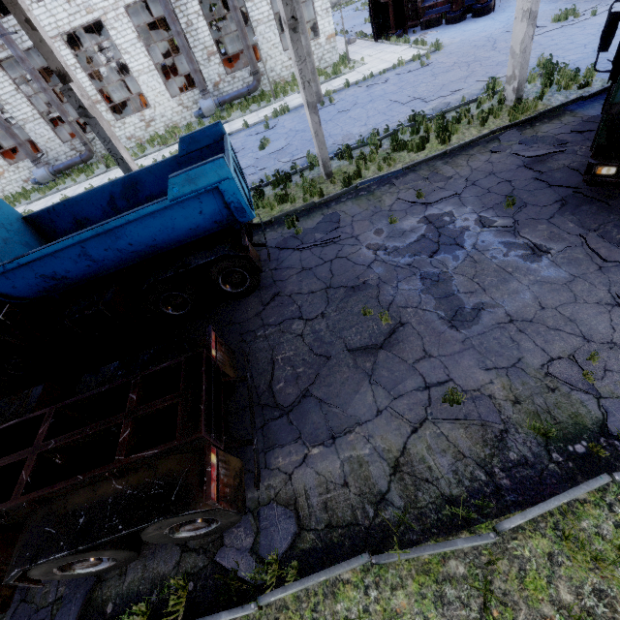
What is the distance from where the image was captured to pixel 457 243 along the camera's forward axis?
714 cm

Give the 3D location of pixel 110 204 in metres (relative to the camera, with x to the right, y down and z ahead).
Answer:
(-5.23, -2.76, 8.15)

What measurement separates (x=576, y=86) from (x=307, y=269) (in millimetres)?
11163

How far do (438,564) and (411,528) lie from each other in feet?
1.41

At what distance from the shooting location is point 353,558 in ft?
12.6

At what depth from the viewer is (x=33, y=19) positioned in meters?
7.32

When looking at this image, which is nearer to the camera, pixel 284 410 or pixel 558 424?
pixel 558 424

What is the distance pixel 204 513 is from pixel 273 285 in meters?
5.21

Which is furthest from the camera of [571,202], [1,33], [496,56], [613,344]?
[1,33]

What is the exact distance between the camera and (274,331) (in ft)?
22.7

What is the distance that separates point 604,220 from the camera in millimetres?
6332

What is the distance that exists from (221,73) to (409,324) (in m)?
25.8

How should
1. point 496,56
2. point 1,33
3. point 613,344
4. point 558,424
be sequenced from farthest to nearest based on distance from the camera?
point 1,33
point 496,56
point 613,344
point 558,424

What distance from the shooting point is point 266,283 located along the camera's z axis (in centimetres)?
816

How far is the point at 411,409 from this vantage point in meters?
4.91

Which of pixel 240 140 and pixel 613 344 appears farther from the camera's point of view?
pixel 240 140

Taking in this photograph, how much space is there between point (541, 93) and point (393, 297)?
34.2 ft

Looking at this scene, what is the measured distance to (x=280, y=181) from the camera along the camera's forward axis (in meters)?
11.9

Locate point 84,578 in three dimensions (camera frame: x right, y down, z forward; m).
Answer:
(-3.34, 3.99, 4.60)

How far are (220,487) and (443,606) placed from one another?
112 inches

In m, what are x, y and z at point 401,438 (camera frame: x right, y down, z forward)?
(1.39, 1.95, 4.72)

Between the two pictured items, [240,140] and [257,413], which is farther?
[240,140]

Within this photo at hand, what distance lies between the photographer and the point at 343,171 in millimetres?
11203
